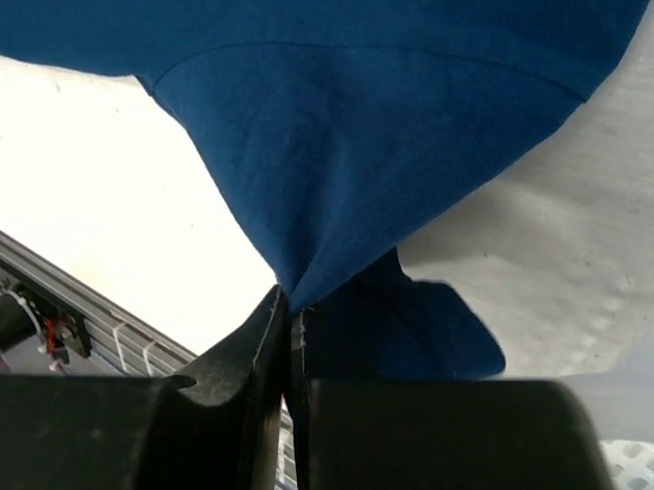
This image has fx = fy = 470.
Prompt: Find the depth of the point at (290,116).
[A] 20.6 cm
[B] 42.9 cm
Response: [A]

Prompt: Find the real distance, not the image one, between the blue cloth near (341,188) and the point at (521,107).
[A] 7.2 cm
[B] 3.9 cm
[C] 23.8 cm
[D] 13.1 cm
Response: [A]

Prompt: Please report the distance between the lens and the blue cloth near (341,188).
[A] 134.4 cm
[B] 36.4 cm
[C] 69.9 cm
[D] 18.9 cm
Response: [D]

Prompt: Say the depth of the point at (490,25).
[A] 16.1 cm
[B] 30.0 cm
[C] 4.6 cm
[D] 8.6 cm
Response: [A]

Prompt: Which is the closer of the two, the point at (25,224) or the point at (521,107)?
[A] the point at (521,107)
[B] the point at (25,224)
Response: [A]

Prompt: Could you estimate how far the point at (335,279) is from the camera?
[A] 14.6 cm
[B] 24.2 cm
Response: [A]

